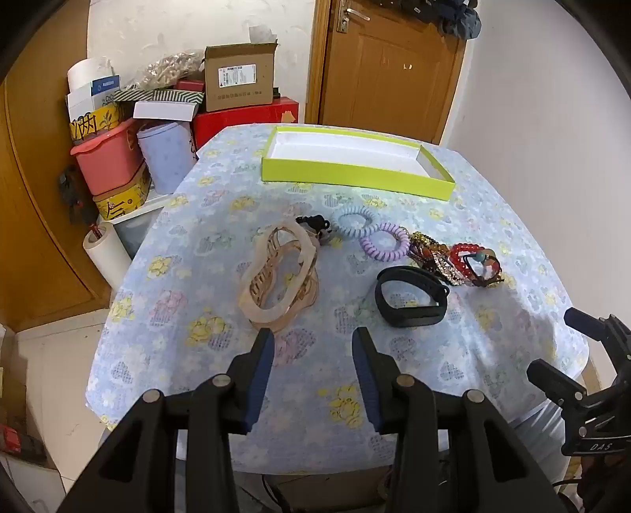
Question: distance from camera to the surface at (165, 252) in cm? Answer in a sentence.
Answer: That's 20.9 centimeters.

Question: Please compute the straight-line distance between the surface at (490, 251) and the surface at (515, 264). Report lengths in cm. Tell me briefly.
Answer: Around 6.5 centimeters.

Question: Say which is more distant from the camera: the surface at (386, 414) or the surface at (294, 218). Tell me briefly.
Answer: Probably the surface at (294, 218).

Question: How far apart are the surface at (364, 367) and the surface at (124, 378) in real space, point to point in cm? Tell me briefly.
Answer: roughly 16.9 centimeters

